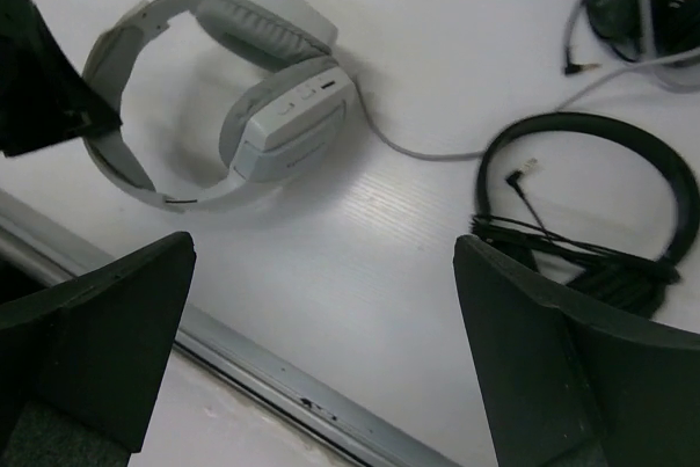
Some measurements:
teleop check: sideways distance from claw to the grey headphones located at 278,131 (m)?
0.036 m left, approximately.

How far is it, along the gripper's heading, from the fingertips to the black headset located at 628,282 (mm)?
55 mm or so.

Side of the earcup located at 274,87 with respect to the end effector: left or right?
Left, I think.

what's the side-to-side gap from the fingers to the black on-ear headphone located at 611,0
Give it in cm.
It's 20.7 cm right.

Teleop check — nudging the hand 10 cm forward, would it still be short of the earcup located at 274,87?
yes

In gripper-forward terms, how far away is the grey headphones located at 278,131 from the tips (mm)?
144 mm ahead.

